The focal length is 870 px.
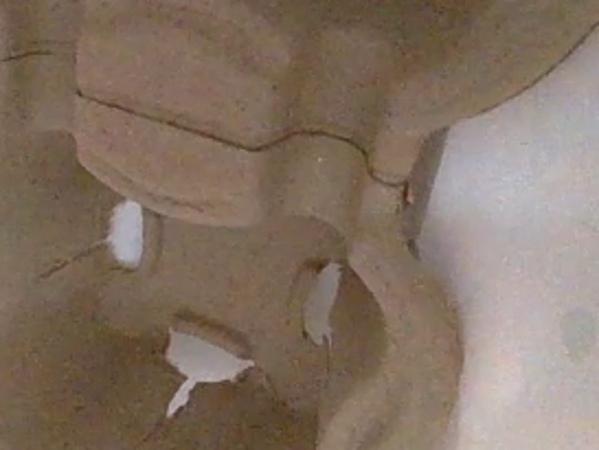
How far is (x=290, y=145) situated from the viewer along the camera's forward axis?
129 mm

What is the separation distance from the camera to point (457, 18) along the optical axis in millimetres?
115

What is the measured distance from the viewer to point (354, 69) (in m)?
0.123

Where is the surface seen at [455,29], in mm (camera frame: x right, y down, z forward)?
(19, -25, 115)

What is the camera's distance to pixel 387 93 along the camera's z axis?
0.123 meters

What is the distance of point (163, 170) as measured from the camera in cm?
13.5

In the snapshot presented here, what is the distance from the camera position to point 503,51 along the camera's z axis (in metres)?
0.113

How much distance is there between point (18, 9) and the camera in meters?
0.134

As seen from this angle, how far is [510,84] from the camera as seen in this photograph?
11.4 cm

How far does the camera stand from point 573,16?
107 millimetres
